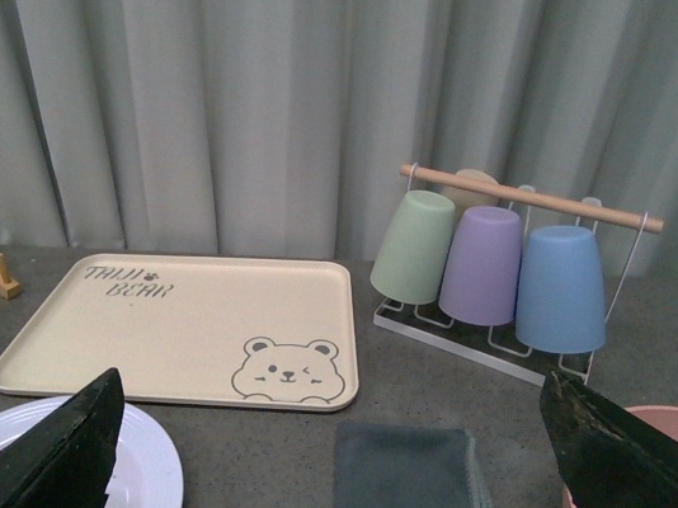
Give me the in-plane correction for aiming the gripper at the grey cloth located at (412, 495).
Answer:
9.5cm right, 28.5cm down
How far in front of the end effector tip, along its axis, is the grey cloth located at (412, 495)?
Answer:
17.9cm
